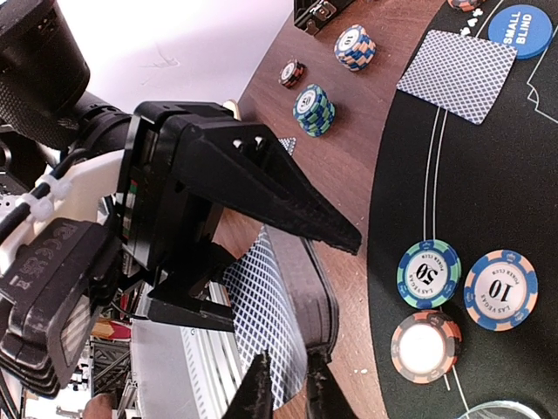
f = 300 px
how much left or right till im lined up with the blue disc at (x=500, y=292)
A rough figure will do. 10 cm to the right.
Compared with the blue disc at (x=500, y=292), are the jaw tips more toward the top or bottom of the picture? Bottom.
